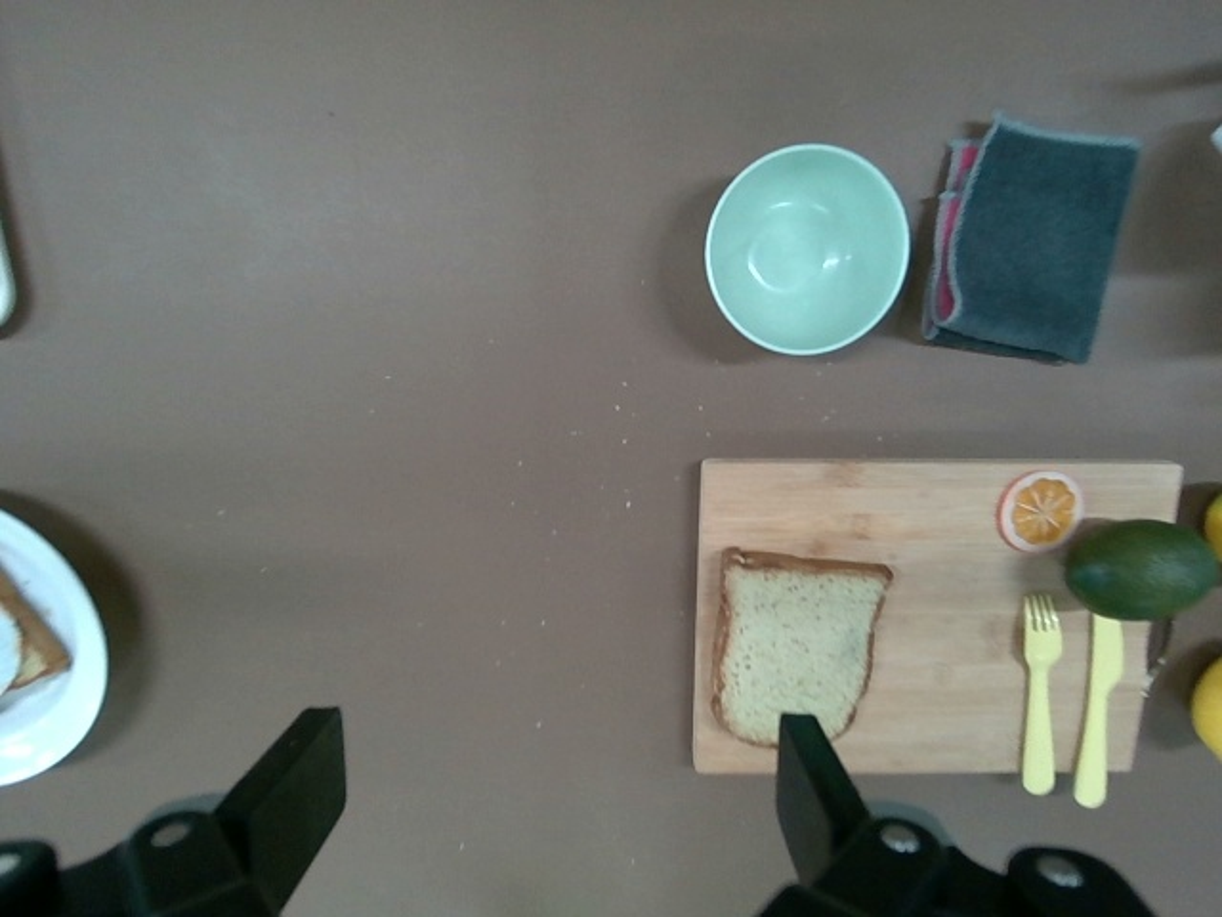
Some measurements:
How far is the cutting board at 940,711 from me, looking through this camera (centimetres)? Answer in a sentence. Seen from the camera, the cutting board at 940,711 lies at a depth of 53.9 cm.
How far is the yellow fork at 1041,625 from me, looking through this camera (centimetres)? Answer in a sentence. Seen from the camera, the yellow fork at 1041,625 lies at a depth of 51.4 cm.
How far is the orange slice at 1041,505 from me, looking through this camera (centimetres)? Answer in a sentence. Seen from the camera, the orange slice at 1041,505 lies at a depth of 49.9 cm.
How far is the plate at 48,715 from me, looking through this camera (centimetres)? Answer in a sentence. Seen from the camera, the plate at 48,715 lies at a depth of 53.0 cm.
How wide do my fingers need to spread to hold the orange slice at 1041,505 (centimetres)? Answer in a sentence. To grasp the orange slice at 1041,505, the gripper must open about 5.8 cm.
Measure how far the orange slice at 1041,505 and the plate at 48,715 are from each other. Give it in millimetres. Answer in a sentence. The distance from the orange slice at 1041,505 to the plate at 48,715 is 717 mm.
